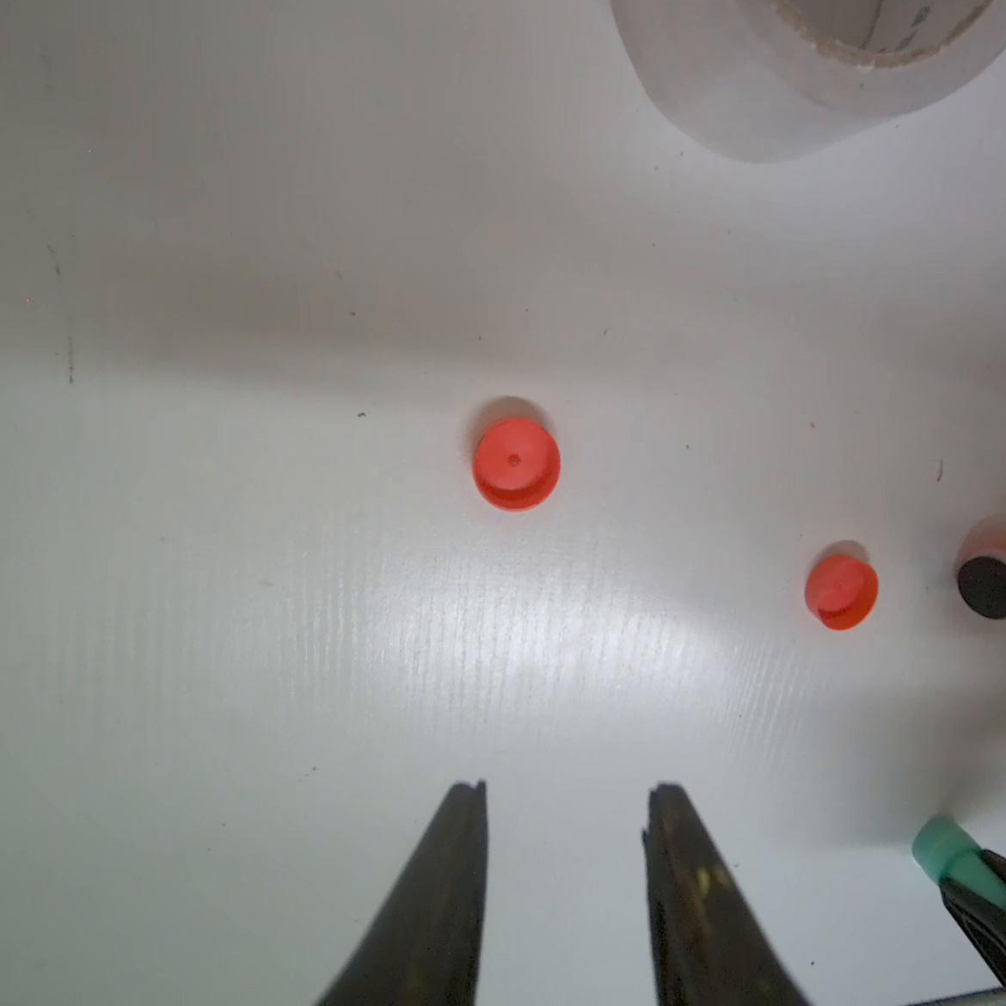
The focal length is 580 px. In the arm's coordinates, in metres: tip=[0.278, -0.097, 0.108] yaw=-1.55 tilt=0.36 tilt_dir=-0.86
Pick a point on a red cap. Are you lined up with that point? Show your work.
Red cap: at (516, 456)
Spot straight below the gripper: (485, 583)
Offset right in the image ≈ 0.010 m
Offset up in the image ≈ 0.039 m
Image right, in the arm's axes = (cos(yaw), sin(yaw)) = (cos(-1.55), sin(-1.55)) = (0.021, -1.000)
Image up, in the arm's axes = (-sin(yaw), cos(yaw)) = (1.000, 0.021)
Move = offset right * image right + offset up * image up = 0.010 * (0.021, -1.000) + 0.039 * (1.000, 0.021) = (0.039, -0.009) m
Goal = tip + move = (0.278, -0.097) + (0.039, -0.009) = (0.317, -0.106) m
Length of the move = sqrt(0.039^2 + (-0.009)^2) = 0.040 m
Lined up (within 0.02 m)? 0.040 >= 0.02, so no
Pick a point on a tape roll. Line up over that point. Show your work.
Tape roll: at (774, 62)
Spot straight below the gripper: (485, 583)
Offset right in the image ≈ 0.060 m
Offset up in the image ≈ 0.125 m
Image right, in the arm's axes = (cos(yaw), sin(yaw)) = (cos(-1.55), sin(-1.55)) = (0.021, -1.000)
Image up, in the arm's axes = (-sin(yaw), cos(yaw)) = (1.000, 0.021)
Move = offset right * image right + offset up * image up = 0.060 * (0.021, -1.000) + 0.125 * (1.000, 0.021) = (0.126, -0.057) m
Goal = tip + move = (0.278, -0.097) + (0.126, -0.057) = (0.404, -0.154) m
Length of the move = sqrt(0.126^2 + (-0.057)^2) = 0.138 m
Already lined up (within 0.02 m)? 0.138 >= 0.02, so no
